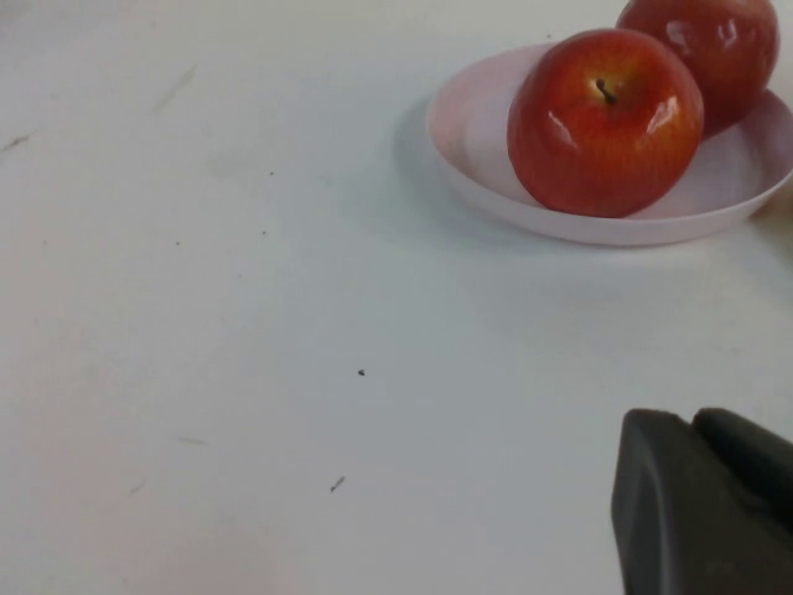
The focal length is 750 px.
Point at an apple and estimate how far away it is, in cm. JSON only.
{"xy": [607, 120], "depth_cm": 30.2}
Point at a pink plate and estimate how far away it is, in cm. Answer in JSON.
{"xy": [736, 170], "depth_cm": 37.1}
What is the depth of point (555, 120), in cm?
30.7
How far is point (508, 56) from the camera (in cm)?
45.0
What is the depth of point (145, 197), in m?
0.40
